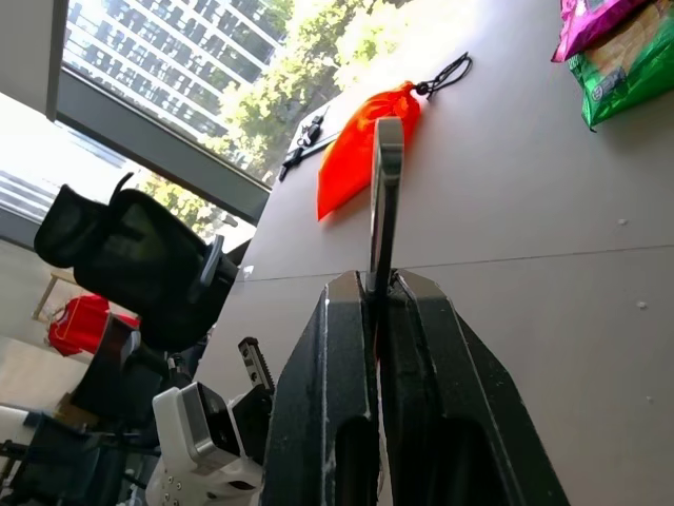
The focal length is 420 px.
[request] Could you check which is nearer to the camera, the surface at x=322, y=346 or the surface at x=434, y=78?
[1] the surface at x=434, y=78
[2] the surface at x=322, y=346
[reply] 2
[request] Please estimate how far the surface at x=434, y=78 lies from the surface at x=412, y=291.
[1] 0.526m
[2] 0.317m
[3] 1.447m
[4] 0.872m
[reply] 1
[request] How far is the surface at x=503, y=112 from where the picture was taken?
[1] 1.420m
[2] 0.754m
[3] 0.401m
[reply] 3
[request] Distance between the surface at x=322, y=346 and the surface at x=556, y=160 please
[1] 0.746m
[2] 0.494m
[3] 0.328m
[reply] 3
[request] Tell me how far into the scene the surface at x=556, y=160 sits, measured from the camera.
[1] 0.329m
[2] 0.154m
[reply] 1
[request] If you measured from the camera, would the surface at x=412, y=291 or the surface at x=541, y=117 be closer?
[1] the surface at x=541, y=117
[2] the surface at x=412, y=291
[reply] 2
